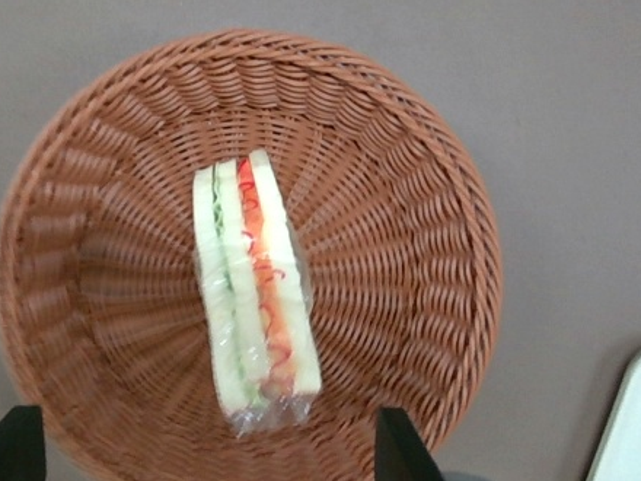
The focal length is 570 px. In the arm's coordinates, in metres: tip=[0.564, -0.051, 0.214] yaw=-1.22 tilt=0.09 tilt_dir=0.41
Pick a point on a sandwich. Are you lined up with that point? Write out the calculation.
Sandwich: pixel (252, 293)
Spot straight below the gripper: (230, 327)
Gap right in the image ~ 0.011 m
Gap up in the image ~ 0.014 m
Image right, in the arm's axes = (cos(yaw), sin(yaw)) = (cos(-1.22), sin(-1.22)) = (0.344, -0.939)
Image up, in the arm's axes = (-sin(yaw), cos(yaw)) = (0.939, 0.344)
Move = gap right * image right + gap up * image up = 0.011 * (0.344, -0.939) + 0.014 * (0.939, 0.344) = (0.017, -0.006) m
New position = tip + move = (0.564, -0.051) + (0.017, -0.006) = (0.581, -0.057) m
Distance to move = sqrt(0.017**2 + (-0.006)**2) = 0.018 m
Lined up (within 0.02 m)? 0.018 < 0.02, so yes
